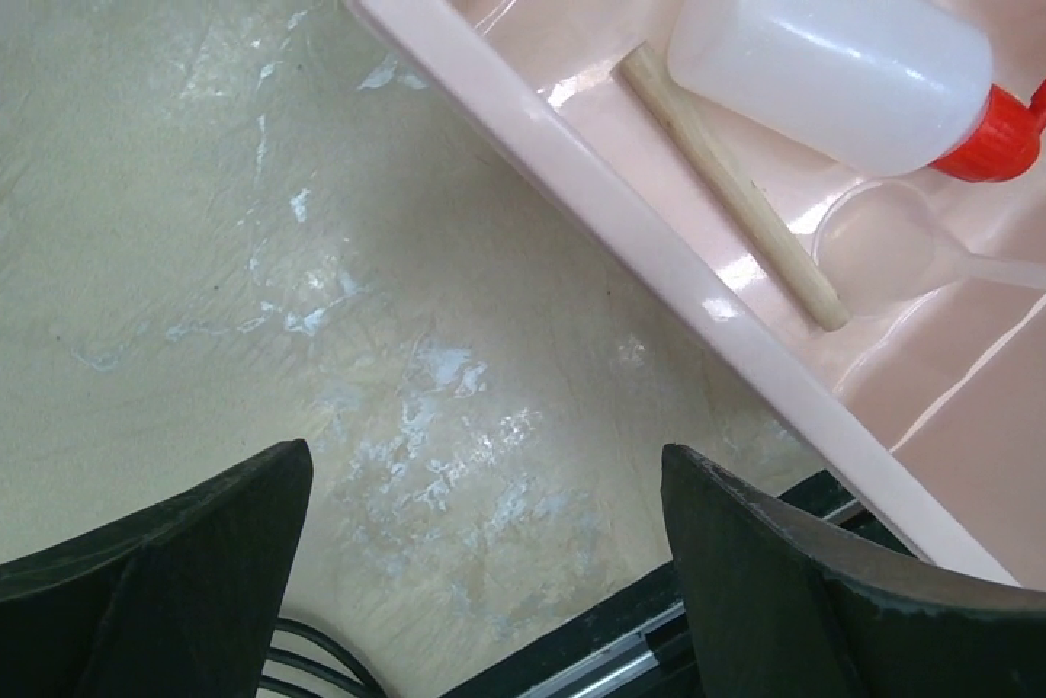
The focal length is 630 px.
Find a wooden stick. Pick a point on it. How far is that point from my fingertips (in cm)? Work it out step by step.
Where the fingertips would meet: at (484, 455), depth: about 14.8 cm
Wooden stick: at (667, 101), depth: about 25.3 cm
Ahead = object depth - fingertip depth = 25.3 - 14.8 = 10.5 cm
Right of the fingertips: about 6.9 cm
Down from the fingertips: about -12.6 cm
Distance = sqrt(ahead^2 + right^2 + down^2) = sqrt(10.5^2 + 6.9^2 + (-12.6)^2) = 17.8 cm
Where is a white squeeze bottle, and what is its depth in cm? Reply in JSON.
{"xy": [854, 73], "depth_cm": 21.8}
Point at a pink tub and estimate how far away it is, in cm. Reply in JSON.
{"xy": [953, 400], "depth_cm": 26.4}
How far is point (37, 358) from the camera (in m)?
0.258
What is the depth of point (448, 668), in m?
0.321
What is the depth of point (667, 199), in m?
0.268
